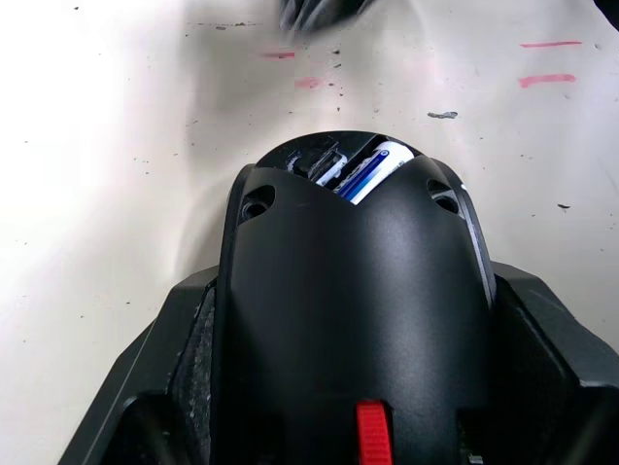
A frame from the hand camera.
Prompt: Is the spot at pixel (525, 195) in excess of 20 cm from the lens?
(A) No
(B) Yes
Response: A

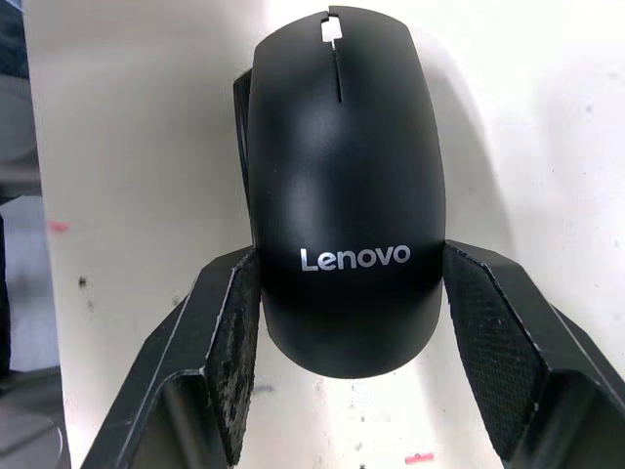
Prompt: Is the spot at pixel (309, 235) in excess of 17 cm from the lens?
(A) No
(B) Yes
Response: A

